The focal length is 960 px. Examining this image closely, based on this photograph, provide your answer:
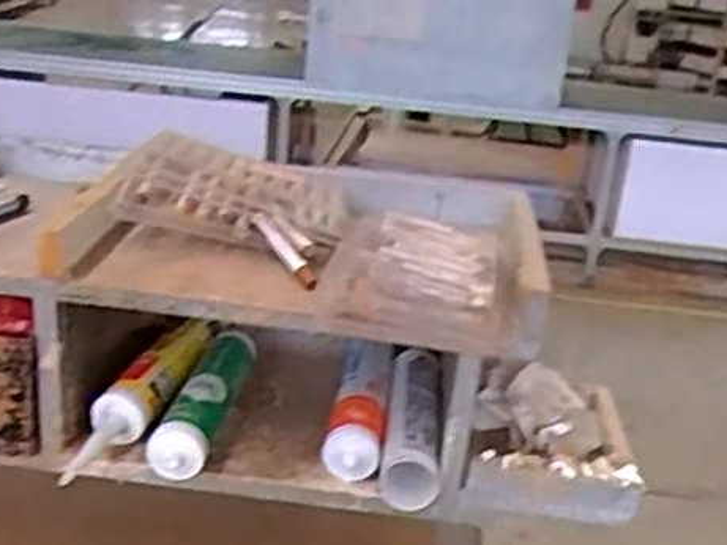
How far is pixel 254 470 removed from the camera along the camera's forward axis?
2.844ft

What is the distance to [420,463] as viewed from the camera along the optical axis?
0.814 metres

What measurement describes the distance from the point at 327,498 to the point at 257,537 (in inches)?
10.25

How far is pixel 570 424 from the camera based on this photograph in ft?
2.943

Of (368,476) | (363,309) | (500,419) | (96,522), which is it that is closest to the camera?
(363,309)

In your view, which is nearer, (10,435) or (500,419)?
(10,435)

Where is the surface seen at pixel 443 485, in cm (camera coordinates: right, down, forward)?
(6.8, 18.0, 81.0)

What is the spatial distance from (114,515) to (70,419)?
0.264 m

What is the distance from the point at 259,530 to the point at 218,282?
1.135 ft

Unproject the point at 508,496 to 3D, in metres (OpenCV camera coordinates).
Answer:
(0.122, 0.189, 0.810)

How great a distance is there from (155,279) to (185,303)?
42 millimetres

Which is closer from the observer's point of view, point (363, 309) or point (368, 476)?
point (363, 309)

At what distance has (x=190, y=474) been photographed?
824 mm

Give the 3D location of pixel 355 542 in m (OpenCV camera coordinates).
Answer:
(-0.008, 0.288, 1.028)

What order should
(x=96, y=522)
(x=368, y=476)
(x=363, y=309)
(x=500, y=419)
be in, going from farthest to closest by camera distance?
(x=96, y=522), (x=500, y=419), (x=368, y=476), (x=363, y=309)

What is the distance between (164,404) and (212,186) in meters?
0.222

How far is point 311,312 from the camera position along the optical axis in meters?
0.766

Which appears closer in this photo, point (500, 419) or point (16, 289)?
point (16, 289)

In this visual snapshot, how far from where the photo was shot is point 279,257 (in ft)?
2.883

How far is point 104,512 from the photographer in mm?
1097

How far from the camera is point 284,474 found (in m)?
0.849

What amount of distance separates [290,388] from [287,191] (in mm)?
219

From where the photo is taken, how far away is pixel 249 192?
95.4cm
